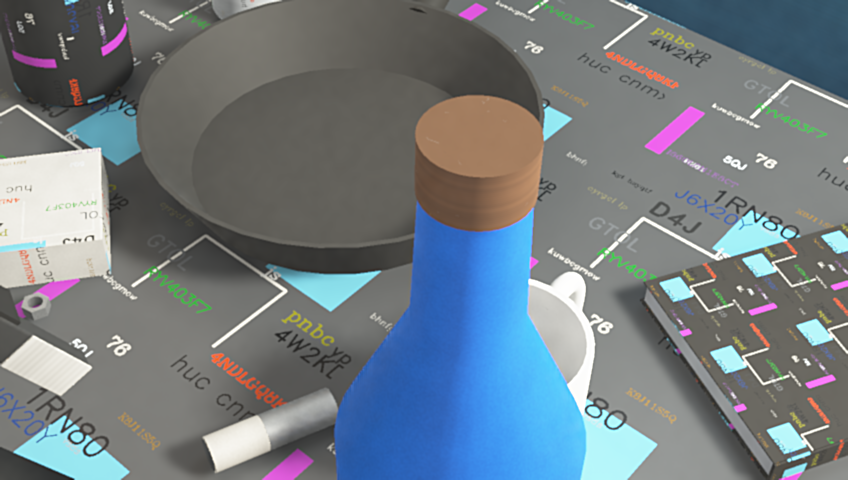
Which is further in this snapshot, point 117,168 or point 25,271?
point 117,168

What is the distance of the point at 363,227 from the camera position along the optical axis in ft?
2.226

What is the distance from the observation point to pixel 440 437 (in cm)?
31.6

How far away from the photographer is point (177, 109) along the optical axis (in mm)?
721

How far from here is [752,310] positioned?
622 millimetres

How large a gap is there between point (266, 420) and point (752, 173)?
34.7cm

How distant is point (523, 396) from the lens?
1.039 ft

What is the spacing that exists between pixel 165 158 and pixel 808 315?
1.215 ft

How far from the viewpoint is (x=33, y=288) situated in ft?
2.118

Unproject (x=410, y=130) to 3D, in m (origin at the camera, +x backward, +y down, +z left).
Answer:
(-0.743, -0.069, 0.009)

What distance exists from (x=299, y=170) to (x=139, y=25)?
0.660ft

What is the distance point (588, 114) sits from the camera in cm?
76.4

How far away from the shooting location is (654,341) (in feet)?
2.053

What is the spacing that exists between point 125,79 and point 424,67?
196mm

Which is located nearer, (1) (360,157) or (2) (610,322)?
(2) (610,322)

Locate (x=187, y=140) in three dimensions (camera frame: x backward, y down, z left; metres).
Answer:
(-0.722, -0.061, 0.145)

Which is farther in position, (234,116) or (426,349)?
(234,116)
